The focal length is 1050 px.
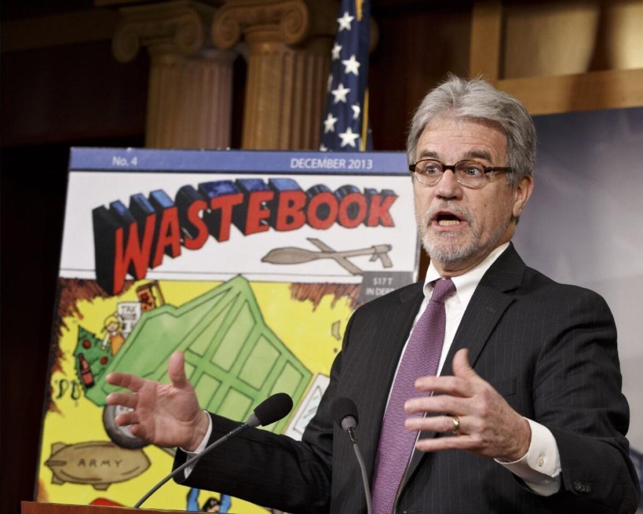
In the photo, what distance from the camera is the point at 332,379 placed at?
2.60 meters

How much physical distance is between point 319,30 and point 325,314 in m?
2.12

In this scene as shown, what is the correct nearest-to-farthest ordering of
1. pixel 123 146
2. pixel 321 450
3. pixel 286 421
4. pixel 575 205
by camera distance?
pixel 321 450, pixel 286 421, pixel 575 205, pixel 123 146

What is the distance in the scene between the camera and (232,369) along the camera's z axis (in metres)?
3.47

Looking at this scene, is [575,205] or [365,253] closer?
[365,253]

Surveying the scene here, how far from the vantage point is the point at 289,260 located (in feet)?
11.6

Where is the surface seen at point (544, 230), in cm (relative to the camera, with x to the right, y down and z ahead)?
(97, -11, 456)

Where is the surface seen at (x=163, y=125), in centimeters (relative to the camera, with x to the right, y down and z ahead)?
(-84, -70, 555)

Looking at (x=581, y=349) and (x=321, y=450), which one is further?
(x=321, y=450)

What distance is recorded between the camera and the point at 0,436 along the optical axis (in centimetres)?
687

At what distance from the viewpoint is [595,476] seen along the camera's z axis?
185 cm

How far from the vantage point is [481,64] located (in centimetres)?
492

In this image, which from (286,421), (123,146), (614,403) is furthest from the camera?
(123,146)

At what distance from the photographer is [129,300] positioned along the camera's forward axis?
362cm

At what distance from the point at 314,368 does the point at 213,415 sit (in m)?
1.14

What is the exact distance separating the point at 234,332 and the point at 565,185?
179 cm

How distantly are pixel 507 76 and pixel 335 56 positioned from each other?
3.02 feet

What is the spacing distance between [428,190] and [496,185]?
0.15 meters

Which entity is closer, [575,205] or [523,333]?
[523,333]

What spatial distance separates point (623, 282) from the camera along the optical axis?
4367mm

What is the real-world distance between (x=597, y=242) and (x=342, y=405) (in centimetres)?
264

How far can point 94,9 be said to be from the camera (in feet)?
20.7

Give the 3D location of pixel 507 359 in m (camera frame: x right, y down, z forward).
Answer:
(0.38, 0.21, 2.13)
